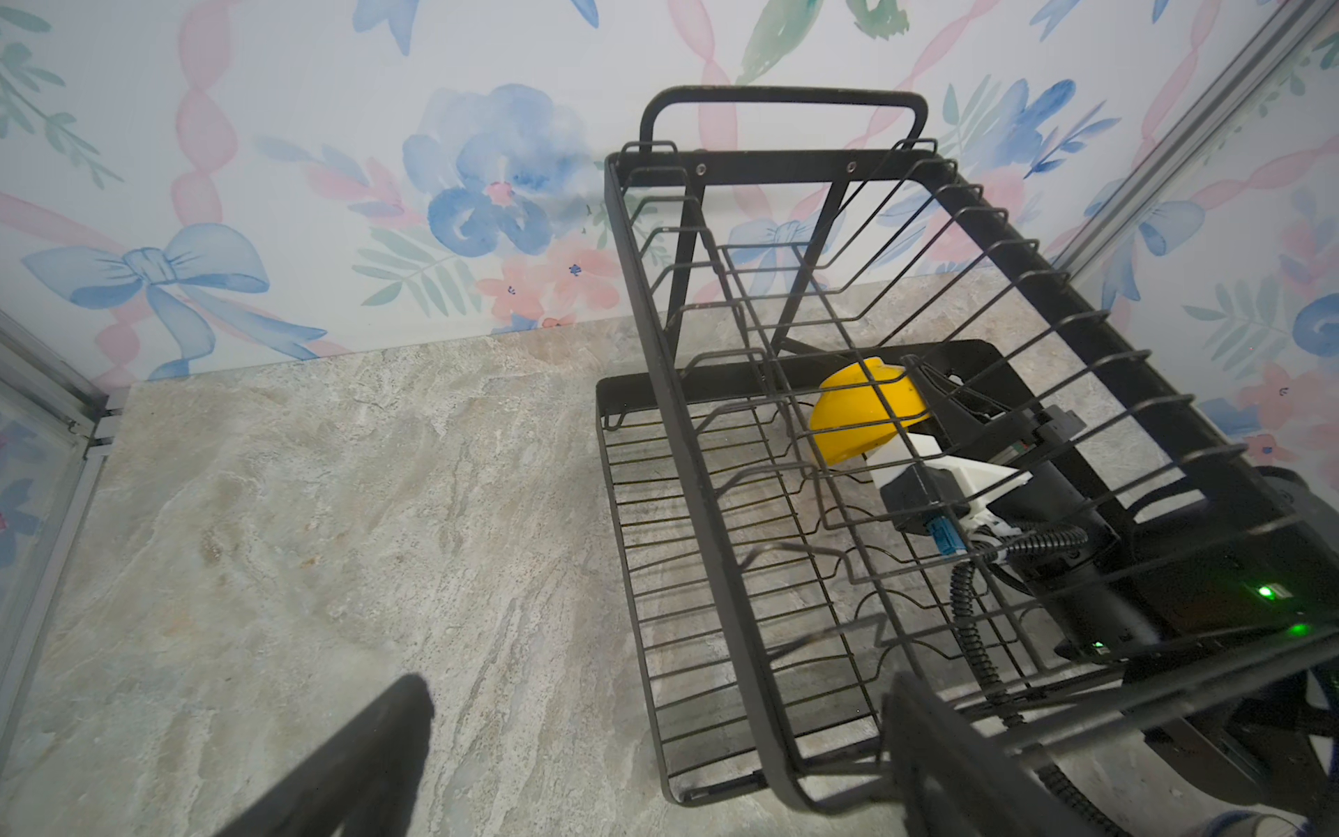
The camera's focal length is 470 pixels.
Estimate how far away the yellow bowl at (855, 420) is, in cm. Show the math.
Actual size ≈ 7.7 cm
Edges: (814, 431), (912, 382)
Apparent size = √((912 - 814)² + (431 - 382)²) = 110 px
Depth = focal length · actual size / apparent size = 470 · 7.7 / 110 = 32.9 cm
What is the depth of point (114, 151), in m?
0.307
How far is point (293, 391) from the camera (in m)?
0.430
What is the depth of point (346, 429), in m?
0.417
